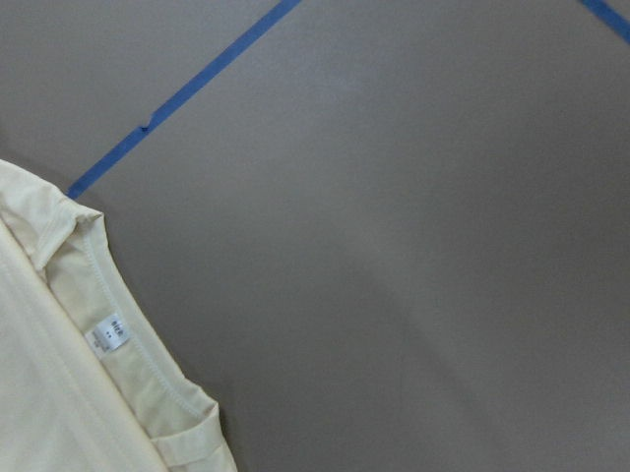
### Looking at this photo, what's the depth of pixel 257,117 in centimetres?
around 30.3 centimetres

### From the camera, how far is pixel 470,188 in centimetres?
around 27.4 centimetres

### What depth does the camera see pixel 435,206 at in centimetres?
around 27.6 centimetres

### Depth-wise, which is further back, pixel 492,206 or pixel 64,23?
pixel 64,23

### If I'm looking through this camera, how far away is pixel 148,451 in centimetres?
around 27.4 centimetres

